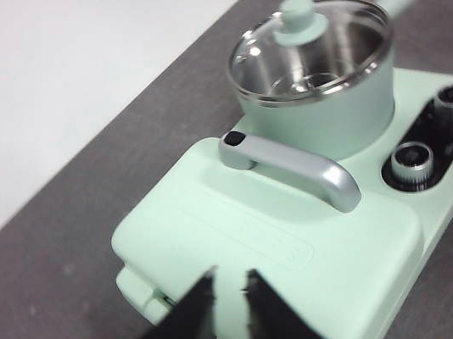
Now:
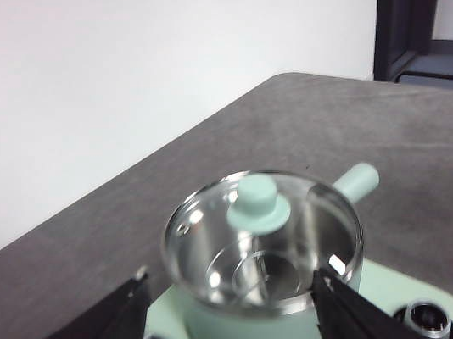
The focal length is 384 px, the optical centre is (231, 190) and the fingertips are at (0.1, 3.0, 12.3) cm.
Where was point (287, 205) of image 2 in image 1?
[324, 19]
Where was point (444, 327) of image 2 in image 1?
out of view
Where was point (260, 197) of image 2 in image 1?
[300, 11]
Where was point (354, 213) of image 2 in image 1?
[381, 17]
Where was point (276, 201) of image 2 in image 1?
[314, 15]
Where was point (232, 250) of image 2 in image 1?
[287, 79]
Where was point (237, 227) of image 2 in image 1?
[286, 50]
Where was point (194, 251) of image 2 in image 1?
[256, 79]
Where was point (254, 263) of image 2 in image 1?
[304, 84]
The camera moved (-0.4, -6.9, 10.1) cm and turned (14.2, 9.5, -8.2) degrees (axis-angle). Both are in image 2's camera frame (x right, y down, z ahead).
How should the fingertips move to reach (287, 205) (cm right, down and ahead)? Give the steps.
Same point in image 1: (324, 19)
Lens distortion: small
Corrected for the turn = (324, 19) rotated by (-14.2, -9.5, 8.2) degrees = (269, 136)
Disparity in y = 136 − 205 = -69 px
Pixels from centre = 136 − 190 = -54 px
Depth = (focal length × move down − pixels from centre × move ahead) ÷ disparity = (384 × (-6.9) − (-54) × 10.1) ÷ (-69) = (-2649.6 − (-545.4)) ÷ (-69) = -2104.2 ÷ (-69) = 30.5 cm
Right of the camera = (x − centre x) × depth ÷ focal length = (287 − 231) × 30.5 ÷ 384 = 4.4 cm
Down from the camera = (y − centre y) × depth ÷ focal length = (205 − 190) × 30.5 ÷ 384 = 1.2 cm
From the fingertips = (right, down, depth) − fingertips = (4.4, 1.2, 30.5) − (0.1, 3.0, 12.3) = (4.3, -1.8, 18.2) cm
Would the fingertips close on that exact spot? no
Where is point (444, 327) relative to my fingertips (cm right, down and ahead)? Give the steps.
Same point in image 1: out of view, so can't triangulate
Depth by eye ≈ 29.8 cm
Right of the camera = (x − centre x) × depth ÷ focal length = (444 − 231) × 29.8 ÷ 384 = 16.5 cm
Down from the camera = (y − centre y) × depth ÷ focal length = (327 − 190) × 29.8 ÷ 384 = 10.6 cm
From the fingertips = (right, down, depth) − fingertips = (16.5, 10.6, 29.8) − (0.1, 3.0, 12.3) = (16.4, 7.6, 17.5) cm
Would the fingertips close on that exact spot? no
